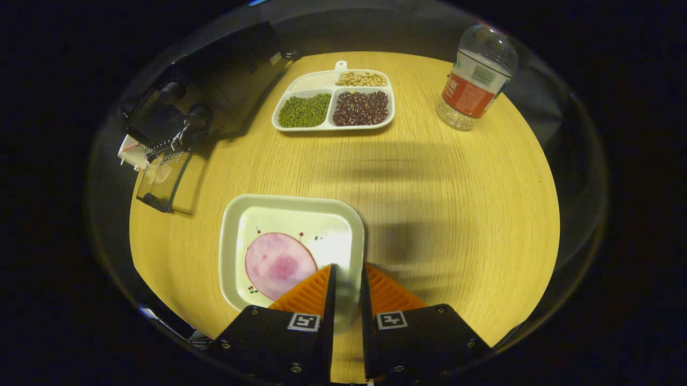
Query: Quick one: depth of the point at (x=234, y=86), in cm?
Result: 14
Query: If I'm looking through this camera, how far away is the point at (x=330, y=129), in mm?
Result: 167
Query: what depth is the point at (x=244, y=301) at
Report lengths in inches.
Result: 5
